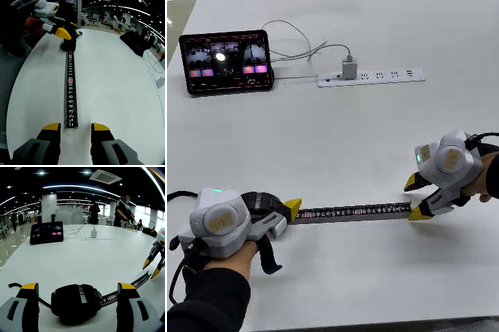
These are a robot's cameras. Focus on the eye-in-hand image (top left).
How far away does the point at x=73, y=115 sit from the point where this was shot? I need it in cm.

12.8cm

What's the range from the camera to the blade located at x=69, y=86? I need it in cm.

16.4cm

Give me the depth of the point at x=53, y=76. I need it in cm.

18.9cm

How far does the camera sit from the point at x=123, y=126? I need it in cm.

13.1cm

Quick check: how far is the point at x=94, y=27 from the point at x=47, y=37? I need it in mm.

3275mm

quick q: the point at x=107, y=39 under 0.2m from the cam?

no

